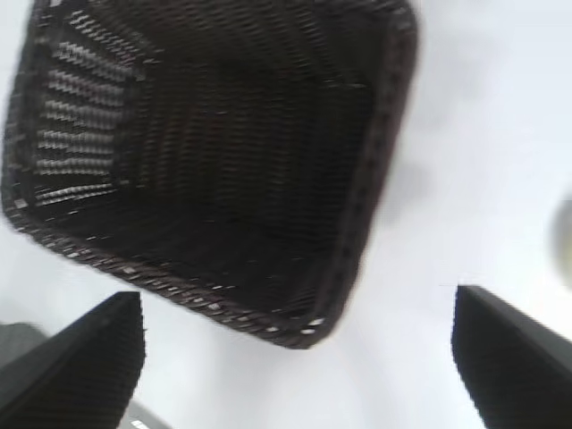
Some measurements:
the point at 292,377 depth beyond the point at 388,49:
0.136 m.
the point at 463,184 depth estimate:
0.311 m.
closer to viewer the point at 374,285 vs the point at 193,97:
The point at 374,285.
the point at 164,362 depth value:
0.408 m.
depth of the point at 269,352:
0.370 m.
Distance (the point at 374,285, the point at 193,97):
0.218 m.
